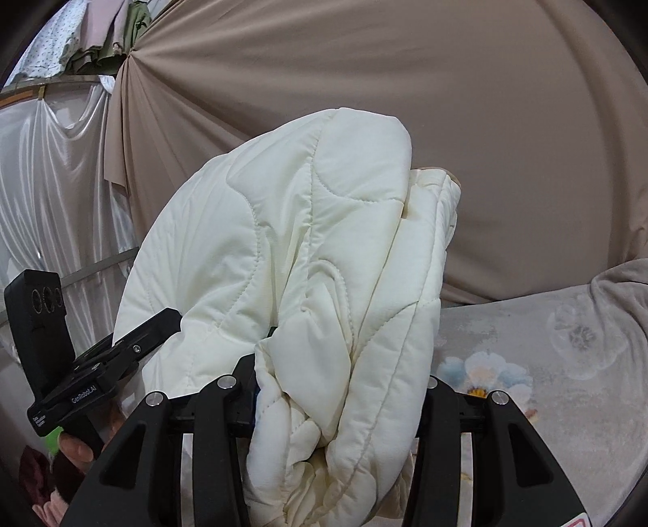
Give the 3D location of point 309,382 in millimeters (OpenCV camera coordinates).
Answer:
(-5, 36, 76)

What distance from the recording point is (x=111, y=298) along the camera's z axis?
632 millimetres

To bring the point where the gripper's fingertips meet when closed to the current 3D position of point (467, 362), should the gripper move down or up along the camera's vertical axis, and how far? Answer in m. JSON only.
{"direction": "down", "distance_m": 0.117}

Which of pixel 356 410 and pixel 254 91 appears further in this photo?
pixel 254 91

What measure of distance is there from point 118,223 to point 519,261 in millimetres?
1092

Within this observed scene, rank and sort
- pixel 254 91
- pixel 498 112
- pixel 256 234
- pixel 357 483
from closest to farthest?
pixel 357 483, pixel 256 234, pixel 498 112, pixel 254 91

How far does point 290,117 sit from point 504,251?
19.88 inches

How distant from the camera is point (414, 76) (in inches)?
12.74

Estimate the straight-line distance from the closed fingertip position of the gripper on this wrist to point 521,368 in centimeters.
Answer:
38.5

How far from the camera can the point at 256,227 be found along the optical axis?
0.128m

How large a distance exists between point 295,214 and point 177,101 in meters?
0.600

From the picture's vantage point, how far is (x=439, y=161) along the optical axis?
15.47 inches

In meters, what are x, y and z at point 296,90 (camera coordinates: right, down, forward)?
(-0.055, -0.346, 0.386)

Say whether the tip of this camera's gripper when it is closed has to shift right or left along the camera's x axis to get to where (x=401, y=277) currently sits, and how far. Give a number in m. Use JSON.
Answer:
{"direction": "right", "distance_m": 0.024}

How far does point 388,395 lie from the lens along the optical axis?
64 mm

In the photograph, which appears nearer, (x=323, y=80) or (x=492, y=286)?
(x=323, y=80)

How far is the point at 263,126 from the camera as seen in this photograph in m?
0.462

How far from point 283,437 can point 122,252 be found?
888 mm

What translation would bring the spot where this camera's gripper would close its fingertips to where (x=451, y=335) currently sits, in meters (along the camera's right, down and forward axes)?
(0.237, 0.083, 0.296)

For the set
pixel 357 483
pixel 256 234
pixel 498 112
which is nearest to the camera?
pixel 357 483

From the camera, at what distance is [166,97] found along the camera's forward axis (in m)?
0.415

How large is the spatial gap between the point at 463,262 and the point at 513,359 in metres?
0.226

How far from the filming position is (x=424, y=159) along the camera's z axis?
1.317 feet

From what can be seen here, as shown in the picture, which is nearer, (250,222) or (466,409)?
(466,409)

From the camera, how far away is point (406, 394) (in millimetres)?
63

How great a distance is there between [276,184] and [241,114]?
0.465 meters

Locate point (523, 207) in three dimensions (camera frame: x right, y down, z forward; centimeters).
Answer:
(38.4, -12.6, 36.5)
